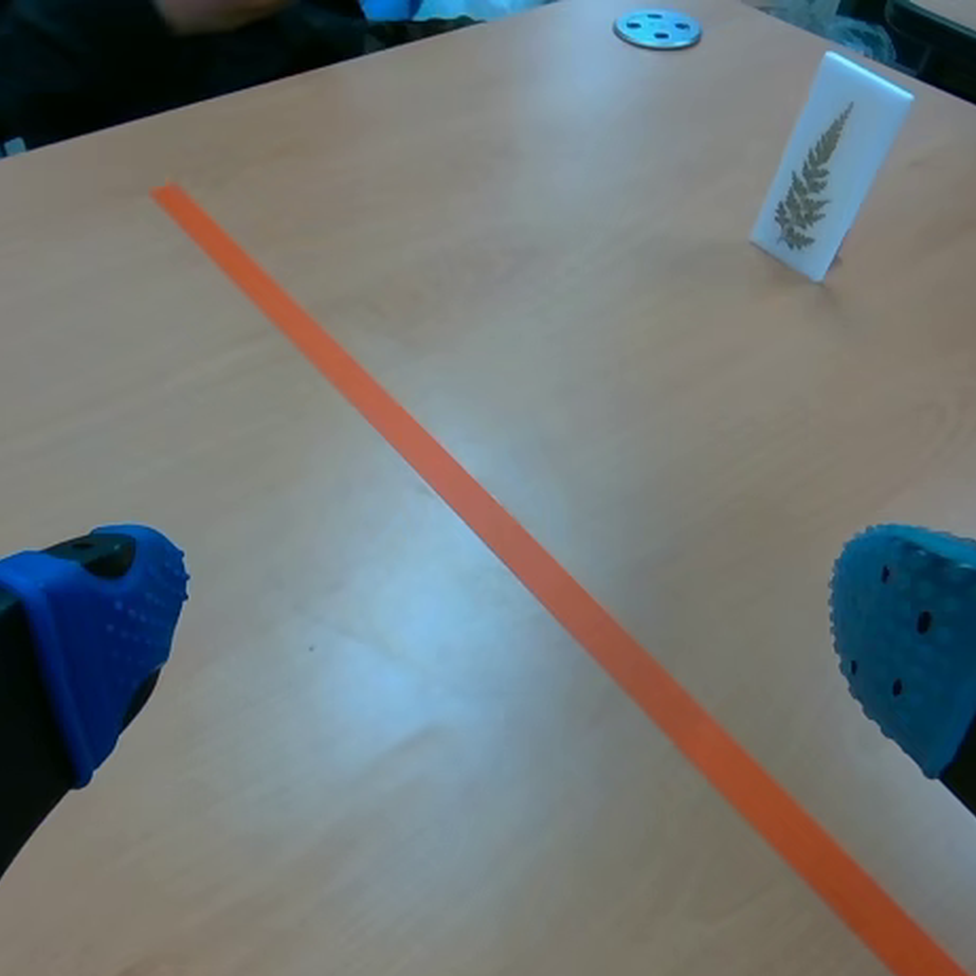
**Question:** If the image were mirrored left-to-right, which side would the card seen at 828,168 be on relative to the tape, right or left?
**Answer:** Left

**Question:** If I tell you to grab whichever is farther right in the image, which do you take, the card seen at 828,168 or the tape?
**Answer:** The card

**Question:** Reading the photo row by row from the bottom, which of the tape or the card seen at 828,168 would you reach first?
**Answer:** The tape

